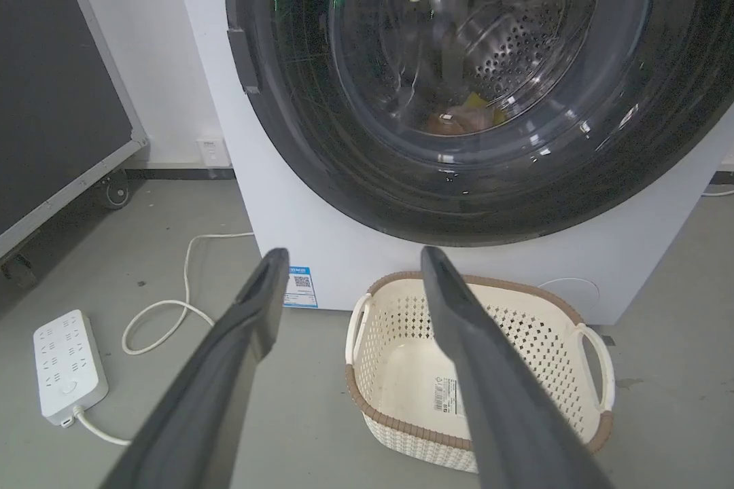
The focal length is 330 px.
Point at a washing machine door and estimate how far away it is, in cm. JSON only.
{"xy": [348, 183], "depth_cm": 41.5}
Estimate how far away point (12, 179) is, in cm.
70.3
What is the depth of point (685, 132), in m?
0.314
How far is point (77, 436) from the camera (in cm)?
51.5
